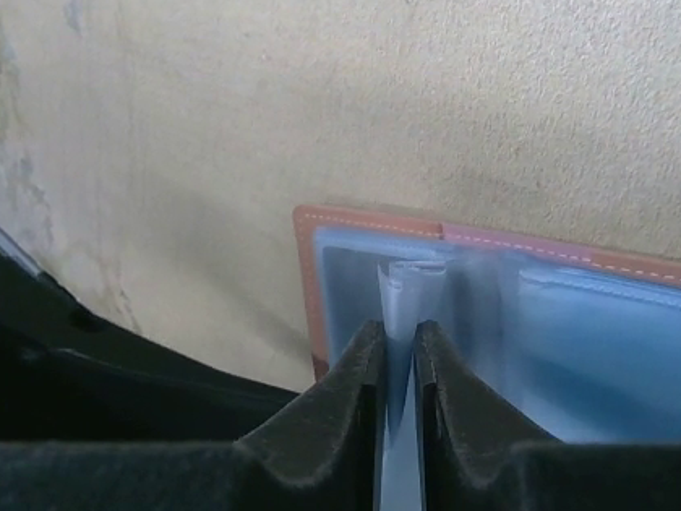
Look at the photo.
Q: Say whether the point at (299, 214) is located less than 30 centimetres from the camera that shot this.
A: yes
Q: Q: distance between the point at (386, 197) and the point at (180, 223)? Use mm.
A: Straight line: 131 millimetres.
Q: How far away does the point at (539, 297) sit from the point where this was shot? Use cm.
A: It's roughly 14.1 centimetres from the lens.
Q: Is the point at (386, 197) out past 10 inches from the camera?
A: no
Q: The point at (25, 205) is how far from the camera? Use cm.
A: Depth: 45.6 centimetres.
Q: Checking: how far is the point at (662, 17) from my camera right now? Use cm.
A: That's 10.9 centimetres.
